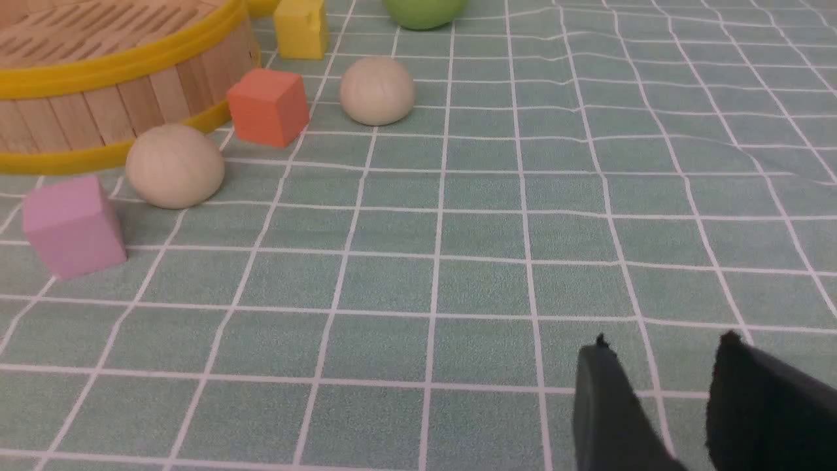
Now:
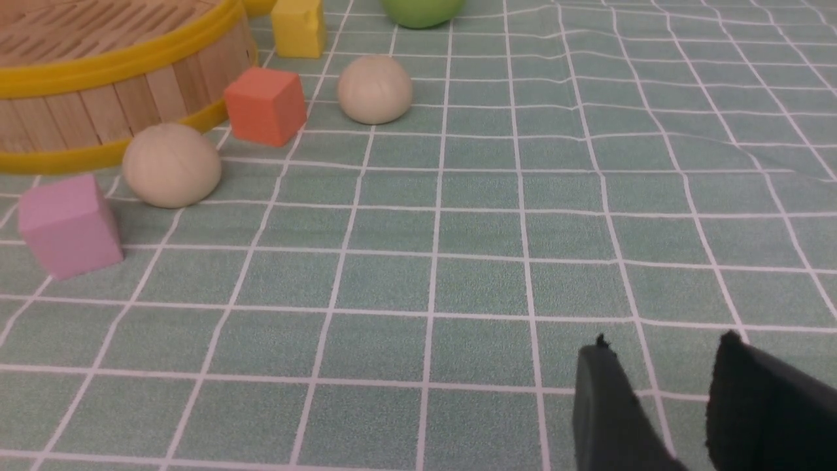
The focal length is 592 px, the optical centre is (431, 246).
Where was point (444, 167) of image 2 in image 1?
[447, 169]
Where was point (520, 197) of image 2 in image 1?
[522, 198]
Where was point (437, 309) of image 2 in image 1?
[439, 310]
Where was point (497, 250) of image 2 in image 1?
[499, 251]
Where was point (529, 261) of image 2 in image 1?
[532, 263]
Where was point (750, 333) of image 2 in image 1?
[753, 333]
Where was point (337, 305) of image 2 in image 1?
[340, 306]
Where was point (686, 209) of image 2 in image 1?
[689, 211]
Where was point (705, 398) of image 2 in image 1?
[706, 396]
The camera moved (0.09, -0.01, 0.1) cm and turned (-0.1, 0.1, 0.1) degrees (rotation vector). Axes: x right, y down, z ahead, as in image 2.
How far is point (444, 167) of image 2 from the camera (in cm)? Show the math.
In image 1: (447, 169)
Lens distortion: small
Without the rotation = (447, 169) rotated by (0.1, -0.1, -0.1) degrees = (446, 168)
Parallax in x = 446 − 444 = 2 px, too small to triangulate
Depth by eye ≈ 37.5 cm
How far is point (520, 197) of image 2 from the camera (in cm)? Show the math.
In image 1: (522, 198)
Lens distortion: small
Without the rotation = (522, 198) rotated by (0.1, -0.1, -0.1) degrees = (521, 197)
Parallax in x = 521 − 520 = 1 px, too small to triangulate
Depth by eye ≈ 34.8 cm
